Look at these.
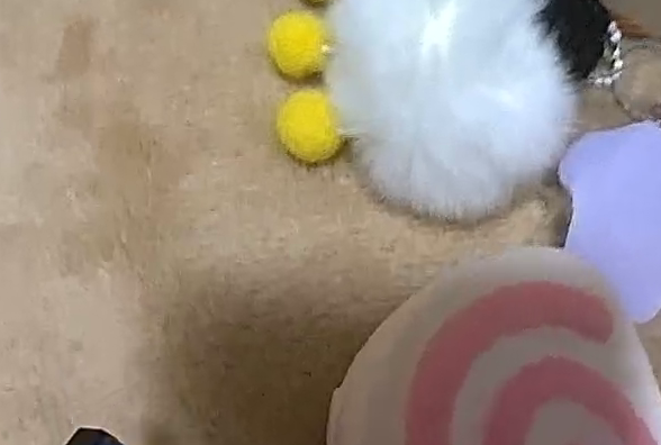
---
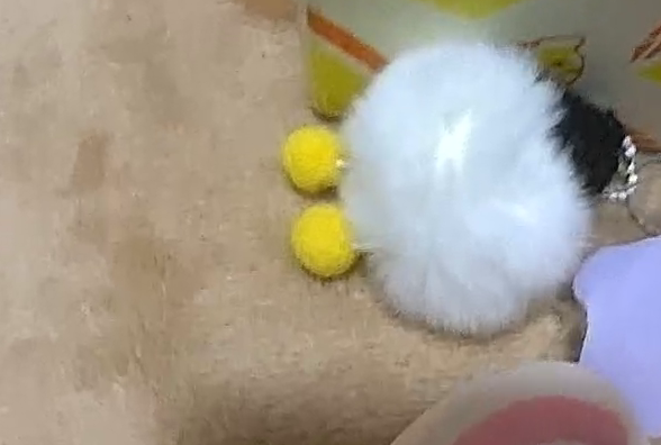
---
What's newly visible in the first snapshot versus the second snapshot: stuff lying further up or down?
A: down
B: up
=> A
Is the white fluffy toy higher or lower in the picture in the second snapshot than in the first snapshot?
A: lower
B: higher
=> A
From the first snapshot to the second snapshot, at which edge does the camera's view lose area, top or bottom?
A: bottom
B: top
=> A
